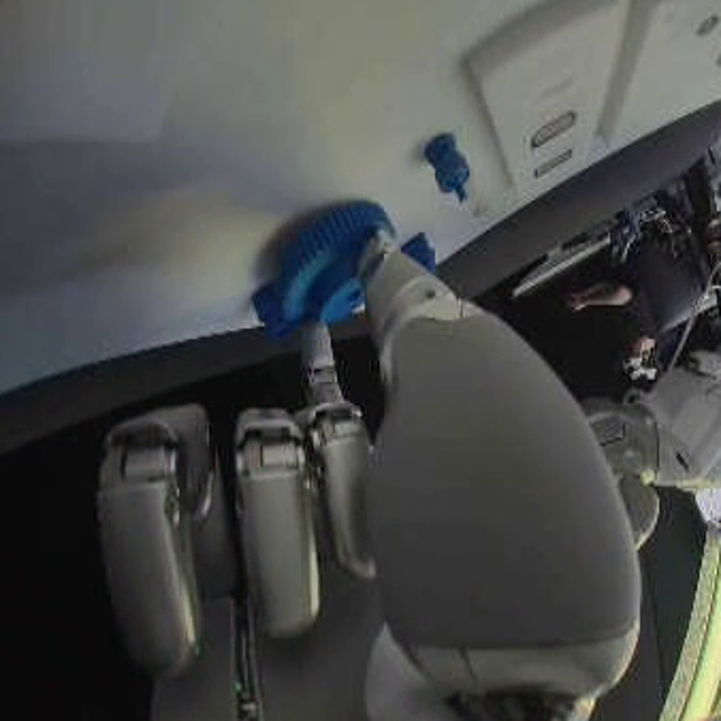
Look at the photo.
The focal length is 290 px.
> Can you measure the point at (397, 182) to the gear at (327, 263)?
~42 mm
> How far away from the viewer does the gear at (327, 263) sit?
~126 mm
> Assess if the point at (184, 207) is at a larger distance from the camera than the point at (459, 210). Return a boolean.
False
